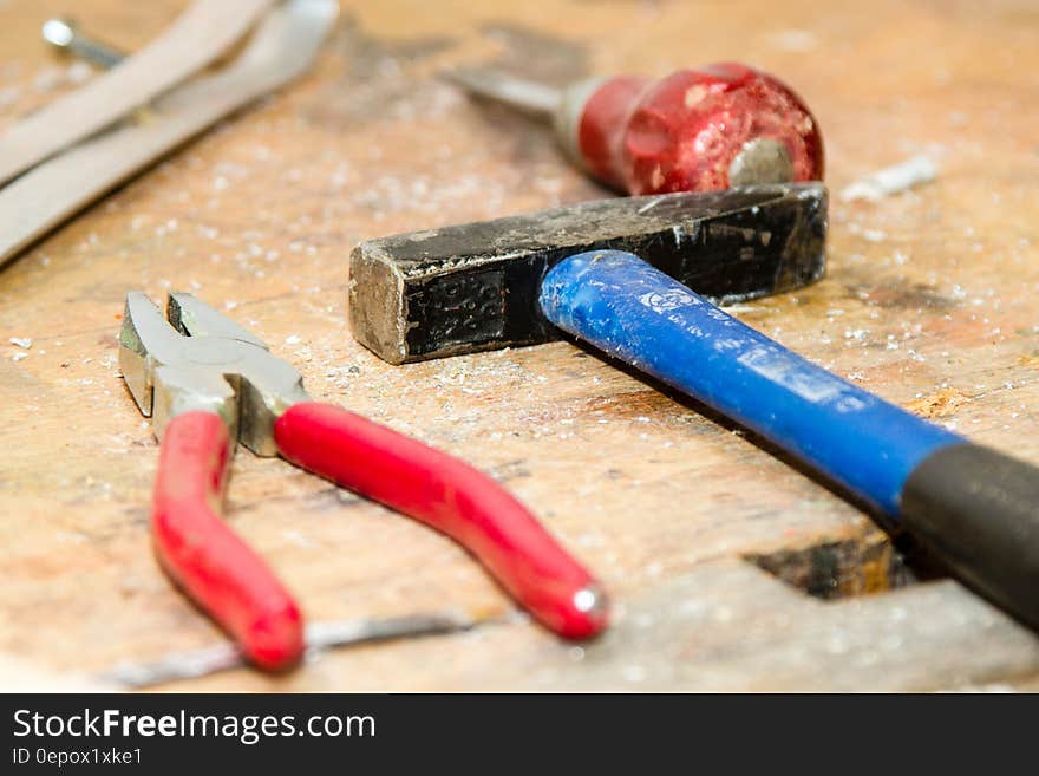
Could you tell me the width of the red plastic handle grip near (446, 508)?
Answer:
~1.7 centimeters.
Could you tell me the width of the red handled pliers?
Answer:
~6.1 centimeters.
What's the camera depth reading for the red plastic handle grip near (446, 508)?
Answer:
~51.0 centimeters.
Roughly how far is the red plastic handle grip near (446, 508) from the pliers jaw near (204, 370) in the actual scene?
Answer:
~8.4 centimeters.
